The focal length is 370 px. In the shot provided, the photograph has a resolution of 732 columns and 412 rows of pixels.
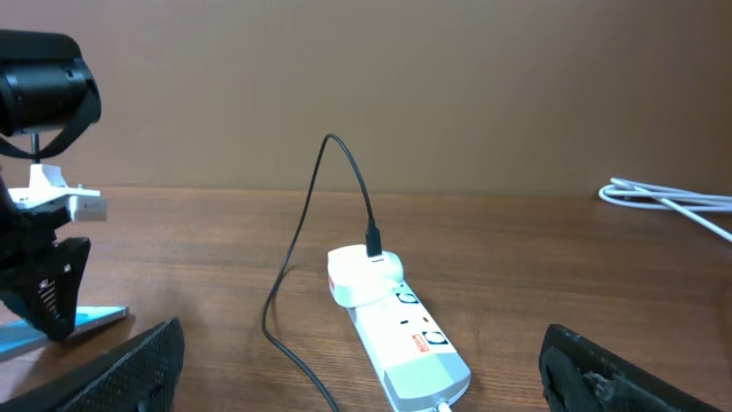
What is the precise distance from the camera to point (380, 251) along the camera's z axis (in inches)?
14.19

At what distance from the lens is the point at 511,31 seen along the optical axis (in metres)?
0.519

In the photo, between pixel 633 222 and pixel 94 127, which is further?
pixel 94 127

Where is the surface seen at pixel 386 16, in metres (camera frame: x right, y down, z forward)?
(0.034, -0.269, 0.528)

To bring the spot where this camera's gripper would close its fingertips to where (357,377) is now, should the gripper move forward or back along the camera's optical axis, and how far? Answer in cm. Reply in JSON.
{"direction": "forward", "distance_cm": 21.1}

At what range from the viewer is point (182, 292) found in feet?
1.337

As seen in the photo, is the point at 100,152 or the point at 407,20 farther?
the point at 100,152

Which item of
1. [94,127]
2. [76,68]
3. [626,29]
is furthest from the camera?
[94,127]

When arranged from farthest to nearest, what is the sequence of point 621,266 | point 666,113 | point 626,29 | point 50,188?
point 666,113, point 626,29, point 621,266, point 50,188

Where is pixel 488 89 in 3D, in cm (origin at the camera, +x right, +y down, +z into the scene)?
(19.1, -17.3, 55.7)

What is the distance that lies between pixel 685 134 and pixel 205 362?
710mm

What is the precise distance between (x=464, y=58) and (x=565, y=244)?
0.970 feet

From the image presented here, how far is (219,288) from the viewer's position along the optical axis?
1.354ft

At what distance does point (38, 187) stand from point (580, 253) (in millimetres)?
579

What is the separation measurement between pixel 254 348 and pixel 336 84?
40.5 cm

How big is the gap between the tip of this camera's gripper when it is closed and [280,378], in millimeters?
245

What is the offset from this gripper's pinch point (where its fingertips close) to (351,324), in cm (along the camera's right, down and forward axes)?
(-1.0, 8.1, 26.5)

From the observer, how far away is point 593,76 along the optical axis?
0.534 meters

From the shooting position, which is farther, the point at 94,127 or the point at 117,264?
the point at 94,127

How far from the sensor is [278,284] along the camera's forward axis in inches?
16.51

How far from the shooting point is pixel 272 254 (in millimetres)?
474

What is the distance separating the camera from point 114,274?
0.442 metres

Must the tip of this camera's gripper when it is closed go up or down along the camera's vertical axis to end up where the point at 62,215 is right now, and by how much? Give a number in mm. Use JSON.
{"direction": "up", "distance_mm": 27}

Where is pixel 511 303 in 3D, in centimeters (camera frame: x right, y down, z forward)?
(15.5, 10.2, 38.2)

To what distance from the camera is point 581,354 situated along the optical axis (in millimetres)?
78

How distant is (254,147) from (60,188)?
0.341 metres

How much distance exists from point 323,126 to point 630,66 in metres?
0.460
